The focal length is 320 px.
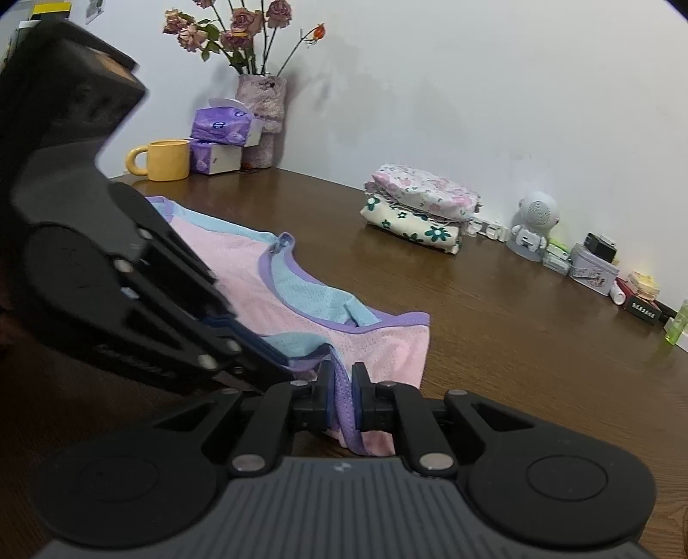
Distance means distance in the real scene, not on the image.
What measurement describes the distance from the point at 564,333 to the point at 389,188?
31.6 cm

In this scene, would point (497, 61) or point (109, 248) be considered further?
point (497, 61)

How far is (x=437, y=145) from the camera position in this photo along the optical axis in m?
0.621

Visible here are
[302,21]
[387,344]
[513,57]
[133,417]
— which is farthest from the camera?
[302,21]

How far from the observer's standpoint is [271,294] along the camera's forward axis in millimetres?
274

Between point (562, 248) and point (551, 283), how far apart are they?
0.145 meters

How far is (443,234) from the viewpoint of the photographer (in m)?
0.439

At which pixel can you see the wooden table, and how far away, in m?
(516, 327), 0.315 m

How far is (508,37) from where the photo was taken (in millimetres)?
447

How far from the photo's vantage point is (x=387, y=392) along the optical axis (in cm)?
10.1

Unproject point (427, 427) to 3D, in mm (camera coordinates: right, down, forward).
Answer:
(20, 33, 70)

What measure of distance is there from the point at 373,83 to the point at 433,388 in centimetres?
67.7

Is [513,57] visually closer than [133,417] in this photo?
No

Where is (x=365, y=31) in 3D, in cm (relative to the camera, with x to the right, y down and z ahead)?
(5.0, -60.6, 56.9)

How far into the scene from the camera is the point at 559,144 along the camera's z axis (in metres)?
0.496

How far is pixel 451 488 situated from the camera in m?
0.047

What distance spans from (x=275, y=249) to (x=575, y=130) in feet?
2.061

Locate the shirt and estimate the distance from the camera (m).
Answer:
[301,284], 0.298 m

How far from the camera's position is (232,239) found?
35.5cm
